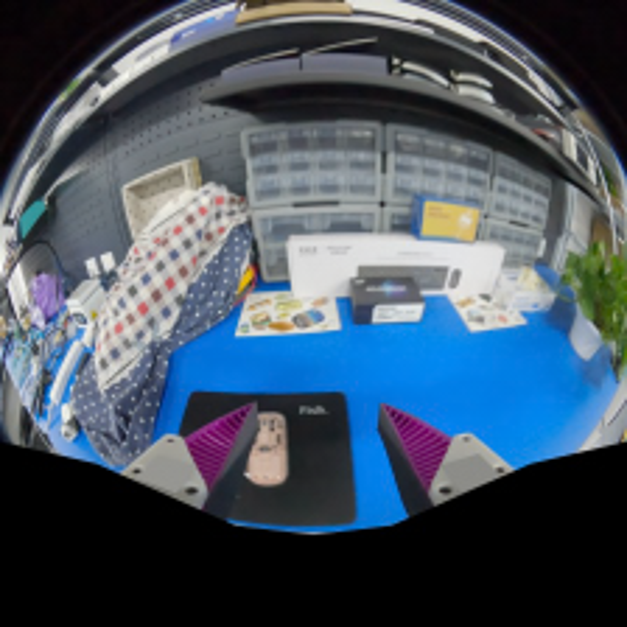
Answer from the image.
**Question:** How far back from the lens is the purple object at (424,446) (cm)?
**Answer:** 9.6

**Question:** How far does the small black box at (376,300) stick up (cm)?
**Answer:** 5.5

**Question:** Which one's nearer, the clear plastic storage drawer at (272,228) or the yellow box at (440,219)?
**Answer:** yellow box

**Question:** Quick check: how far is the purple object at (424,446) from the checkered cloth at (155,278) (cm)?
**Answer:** 47.1

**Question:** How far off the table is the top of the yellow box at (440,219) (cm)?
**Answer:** 22.4

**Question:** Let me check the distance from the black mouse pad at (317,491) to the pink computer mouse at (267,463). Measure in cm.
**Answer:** 7.4

